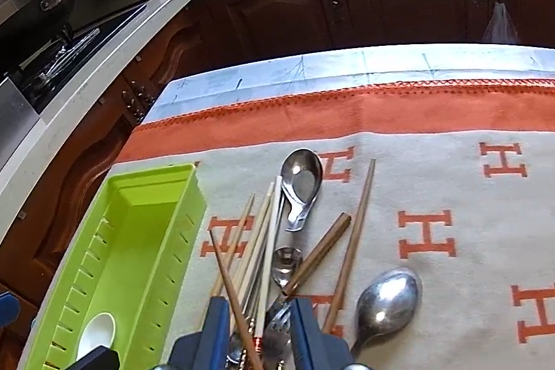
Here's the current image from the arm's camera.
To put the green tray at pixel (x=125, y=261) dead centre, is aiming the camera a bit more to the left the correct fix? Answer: yes
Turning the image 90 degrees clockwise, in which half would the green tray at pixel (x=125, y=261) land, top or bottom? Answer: top
